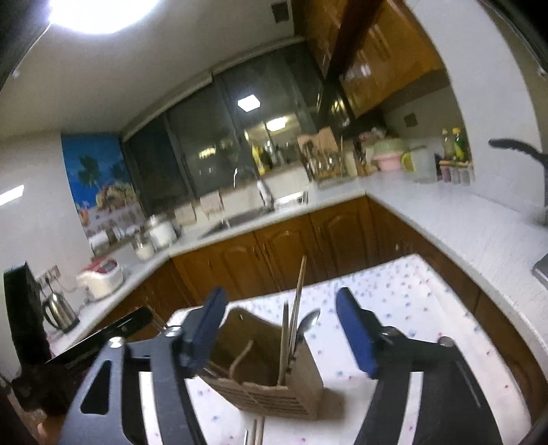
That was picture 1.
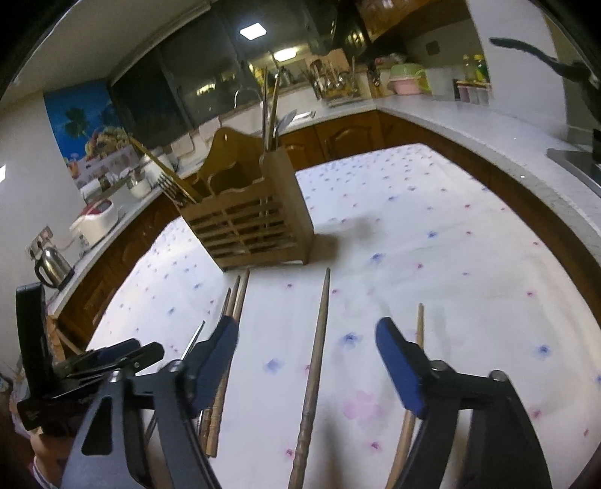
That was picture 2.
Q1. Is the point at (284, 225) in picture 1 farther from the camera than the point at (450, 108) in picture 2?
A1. Yes.

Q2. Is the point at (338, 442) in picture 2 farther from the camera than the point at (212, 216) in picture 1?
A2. No.

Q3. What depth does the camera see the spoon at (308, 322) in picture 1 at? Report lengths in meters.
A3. 0.21 metres.

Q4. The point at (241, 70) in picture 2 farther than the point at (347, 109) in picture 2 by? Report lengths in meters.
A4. 0.32 metres.

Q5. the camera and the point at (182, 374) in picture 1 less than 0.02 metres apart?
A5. No.

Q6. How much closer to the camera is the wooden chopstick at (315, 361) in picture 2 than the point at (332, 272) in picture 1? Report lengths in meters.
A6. 1.11 metres.

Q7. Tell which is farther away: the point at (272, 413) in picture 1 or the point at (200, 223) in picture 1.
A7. The point at (200, 223) in picture 1.

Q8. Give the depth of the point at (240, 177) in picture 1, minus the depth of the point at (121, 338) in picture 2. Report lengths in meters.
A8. 1.45 metres.

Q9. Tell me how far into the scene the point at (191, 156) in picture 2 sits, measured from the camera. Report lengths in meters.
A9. 1.67 metres.

